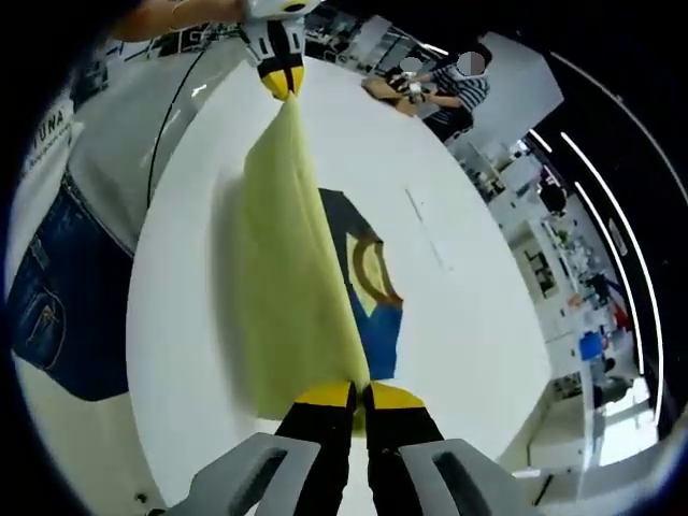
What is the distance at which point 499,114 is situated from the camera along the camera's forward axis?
1862 millimetres

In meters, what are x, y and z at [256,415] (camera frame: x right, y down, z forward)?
(-0.108, 0.152, 0.199)

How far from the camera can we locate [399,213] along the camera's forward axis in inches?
19.69

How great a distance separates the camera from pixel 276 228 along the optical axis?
0.179 metres

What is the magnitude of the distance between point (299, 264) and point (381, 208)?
1.176 ft

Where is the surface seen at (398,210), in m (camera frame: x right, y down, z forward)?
(0.099, -0.153, 0.505)

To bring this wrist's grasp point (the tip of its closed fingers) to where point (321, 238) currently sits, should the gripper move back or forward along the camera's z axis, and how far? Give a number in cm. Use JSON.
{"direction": "forward", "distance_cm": 2.3}

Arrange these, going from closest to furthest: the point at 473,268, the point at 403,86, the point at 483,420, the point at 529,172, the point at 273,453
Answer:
the point at 273,453 < the point at 483,420 < the point at 473,268 < the point at 403,86 < the point at 529,172

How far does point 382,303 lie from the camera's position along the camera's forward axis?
351mm

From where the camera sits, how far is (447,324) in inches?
16.32

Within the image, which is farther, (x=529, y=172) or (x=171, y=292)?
(x=529, y=172)

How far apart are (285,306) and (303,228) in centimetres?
5.8

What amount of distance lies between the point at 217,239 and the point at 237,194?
0.093 meters

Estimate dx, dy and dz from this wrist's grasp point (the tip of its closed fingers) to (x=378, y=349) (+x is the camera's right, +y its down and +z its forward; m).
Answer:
(0.022, 0.048, 0.180)

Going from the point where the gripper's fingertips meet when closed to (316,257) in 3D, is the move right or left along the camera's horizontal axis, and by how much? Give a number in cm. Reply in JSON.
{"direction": "left", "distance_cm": 3.7}

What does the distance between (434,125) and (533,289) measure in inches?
135.93

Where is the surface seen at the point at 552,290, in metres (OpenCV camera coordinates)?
(3.936, 0.288, 3.305)

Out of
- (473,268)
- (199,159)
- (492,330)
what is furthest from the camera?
(473,268)

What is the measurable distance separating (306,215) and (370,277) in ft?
0.714

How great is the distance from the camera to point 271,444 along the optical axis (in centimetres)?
5.3

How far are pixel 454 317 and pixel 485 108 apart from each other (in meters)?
2.813

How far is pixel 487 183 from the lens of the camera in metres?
2.613

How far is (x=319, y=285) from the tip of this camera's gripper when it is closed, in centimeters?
6.2

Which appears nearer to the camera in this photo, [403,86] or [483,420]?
[483,420]

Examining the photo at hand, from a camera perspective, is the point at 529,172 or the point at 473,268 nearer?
the point at 473,268

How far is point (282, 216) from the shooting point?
176 mm

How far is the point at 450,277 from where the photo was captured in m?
0.488
